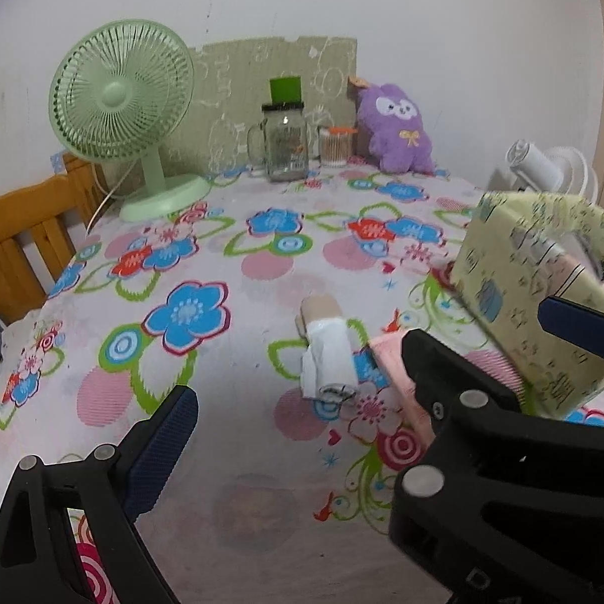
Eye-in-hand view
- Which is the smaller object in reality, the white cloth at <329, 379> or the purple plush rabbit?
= white cloth
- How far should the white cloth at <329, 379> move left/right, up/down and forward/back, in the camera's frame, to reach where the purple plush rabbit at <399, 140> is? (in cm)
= right 15.0, up 34.5, forward 31.9
